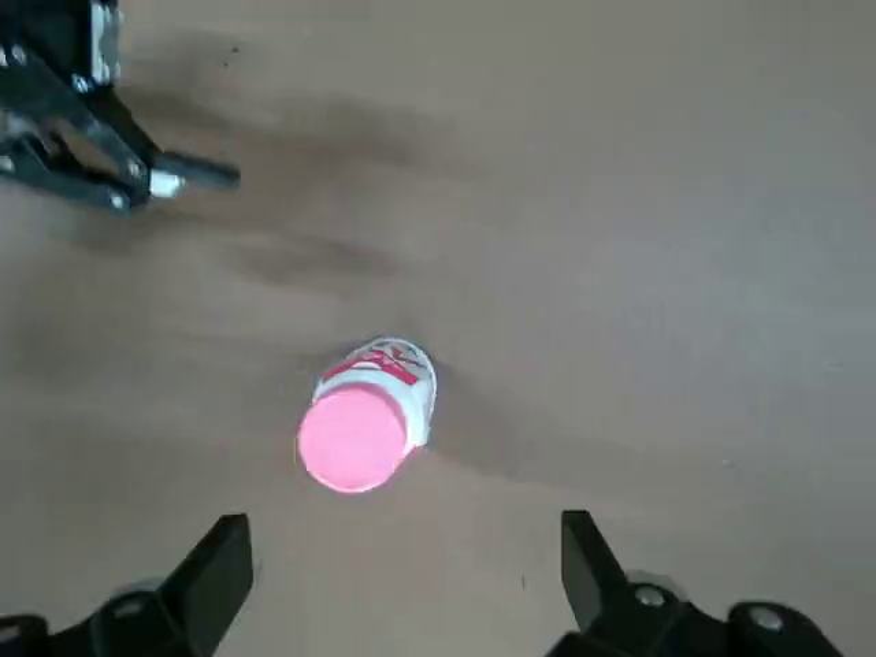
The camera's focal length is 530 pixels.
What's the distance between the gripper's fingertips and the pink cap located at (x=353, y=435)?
4.3 cm away.
